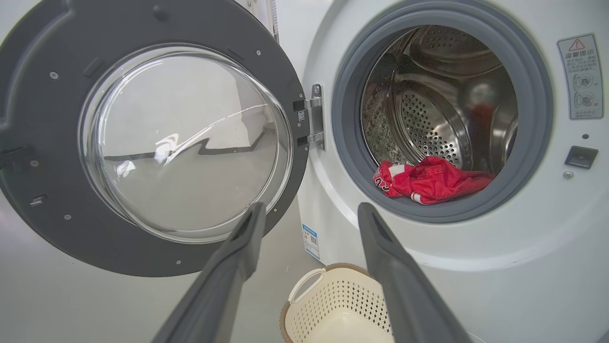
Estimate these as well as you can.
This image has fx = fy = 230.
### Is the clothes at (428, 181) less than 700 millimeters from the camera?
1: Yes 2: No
1

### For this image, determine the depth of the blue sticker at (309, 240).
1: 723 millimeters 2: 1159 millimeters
1

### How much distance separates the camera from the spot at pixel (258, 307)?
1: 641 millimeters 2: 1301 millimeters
1

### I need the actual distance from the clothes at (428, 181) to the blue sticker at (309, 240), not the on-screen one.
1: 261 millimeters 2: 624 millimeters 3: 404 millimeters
3

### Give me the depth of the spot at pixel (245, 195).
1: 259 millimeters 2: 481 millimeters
2

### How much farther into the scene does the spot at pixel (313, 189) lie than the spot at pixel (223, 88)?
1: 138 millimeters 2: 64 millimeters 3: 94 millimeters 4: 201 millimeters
4

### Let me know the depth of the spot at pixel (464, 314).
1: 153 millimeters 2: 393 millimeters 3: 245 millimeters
2

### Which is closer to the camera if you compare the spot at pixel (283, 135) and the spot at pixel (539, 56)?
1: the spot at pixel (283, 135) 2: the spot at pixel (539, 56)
2

